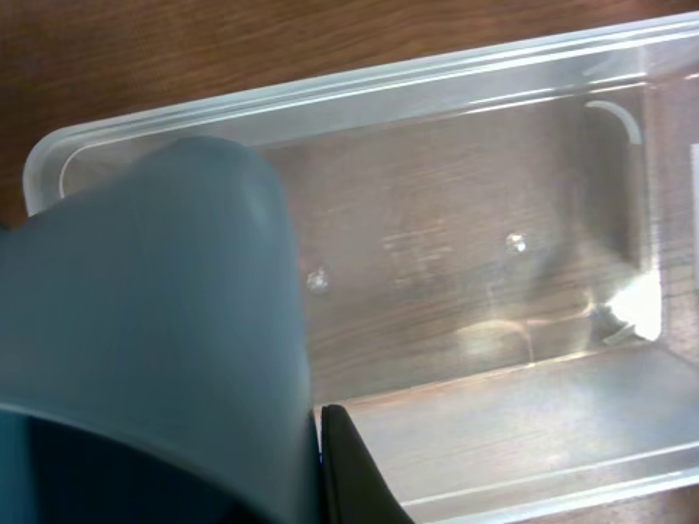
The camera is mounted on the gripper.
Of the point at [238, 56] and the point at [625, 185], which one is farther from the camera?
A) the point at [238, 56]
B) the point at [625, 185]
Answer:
B)
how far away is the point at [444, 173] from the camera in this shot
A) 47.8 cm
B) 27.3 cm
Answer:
B)
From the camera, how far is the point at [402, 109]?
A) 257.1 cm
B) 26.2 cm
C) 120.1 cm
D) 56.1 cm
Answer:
B)
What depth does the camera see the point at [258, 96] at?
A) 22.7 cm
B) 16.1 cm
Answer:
B)
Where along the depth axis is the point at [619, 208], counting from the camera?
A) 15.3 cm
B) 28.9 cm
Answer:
B)
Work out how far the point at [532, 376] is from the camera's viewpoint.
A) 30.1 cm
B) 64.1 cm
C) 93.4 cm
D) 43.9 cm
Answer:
A)
